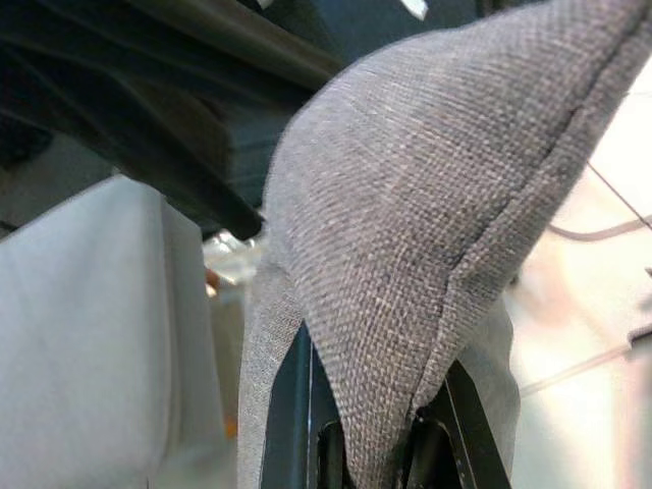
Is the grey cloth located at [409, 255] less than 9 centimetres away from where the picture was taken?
Yes
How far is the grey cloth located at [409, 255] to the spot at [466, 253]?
About 0.8 centimetres
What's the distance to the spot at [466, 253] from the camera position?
About 6.1 centimetres
